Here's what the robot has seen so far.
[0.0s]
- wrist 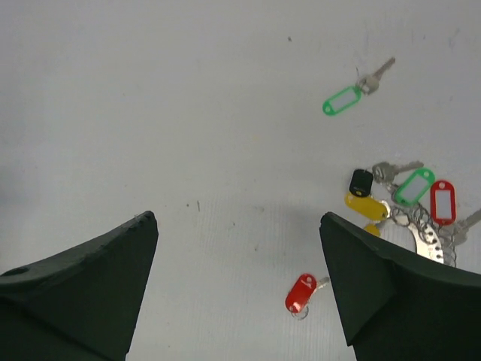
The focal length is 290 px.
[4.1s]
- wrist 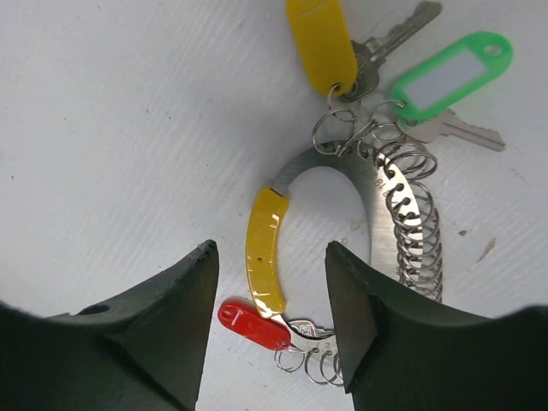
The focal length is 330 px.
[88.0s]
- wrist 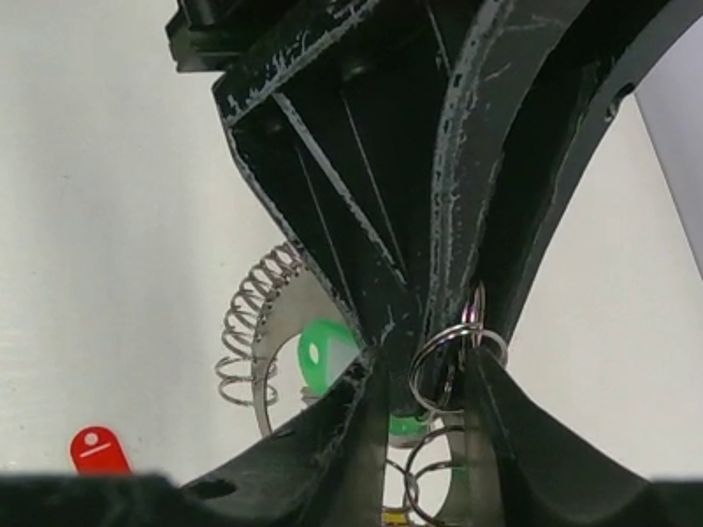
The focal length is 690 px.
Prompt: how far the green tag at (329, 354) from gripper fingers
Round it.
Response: The green tag at (329, 354) is 5 cm away.

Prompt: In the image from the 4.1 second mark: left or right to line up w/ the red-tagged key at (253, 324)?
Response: From what I can see, left.

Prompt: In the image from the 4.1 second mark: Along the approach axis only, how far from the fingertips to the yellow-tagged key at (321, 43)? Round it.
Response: Approx. 6 cm.

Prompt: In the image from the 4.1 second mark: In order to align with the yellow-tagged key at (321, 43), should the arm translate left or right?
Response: Right, that's it.

